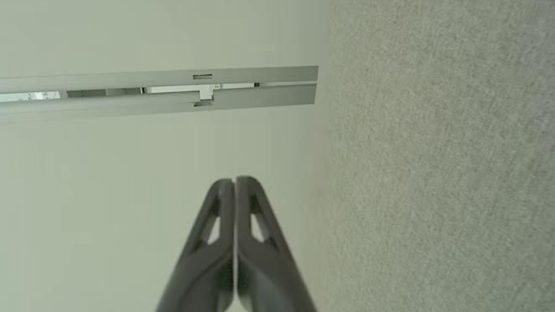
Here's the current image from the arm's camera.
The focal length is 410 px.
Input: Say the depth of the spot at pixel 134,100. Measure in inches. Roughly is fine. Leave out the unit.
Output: 30
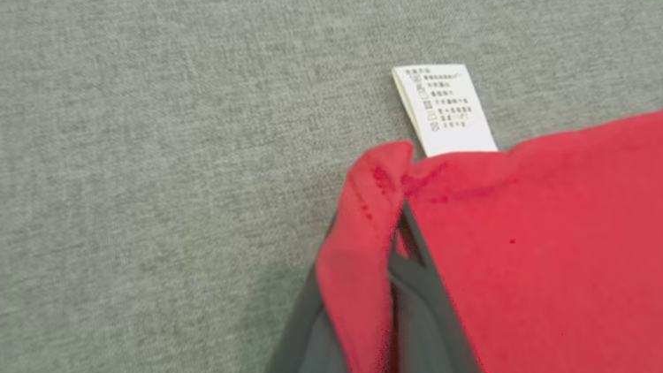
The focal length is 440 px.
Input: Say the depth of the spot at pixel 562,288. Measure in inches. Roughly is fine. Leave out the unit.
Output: 4
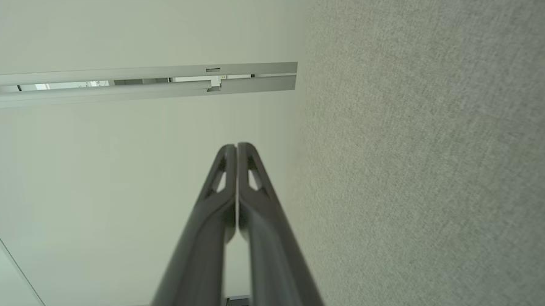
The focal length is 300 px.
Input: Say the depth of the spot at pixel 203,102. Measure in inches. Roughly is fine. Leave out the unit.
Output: 31
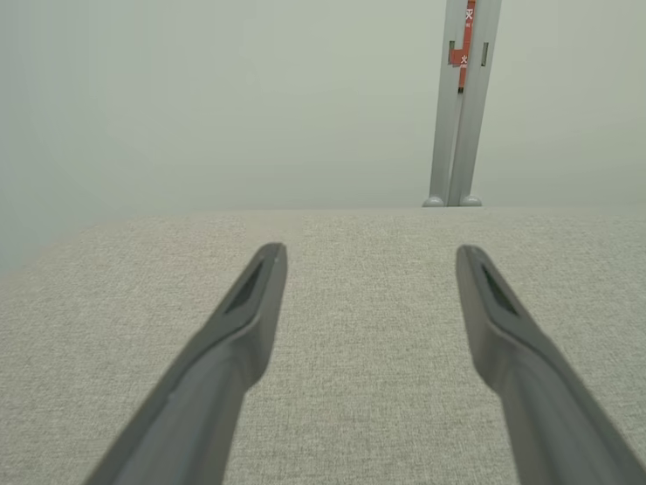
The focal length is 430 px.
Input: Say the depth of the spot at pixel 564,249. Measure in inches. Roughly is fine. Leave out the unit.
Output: 14
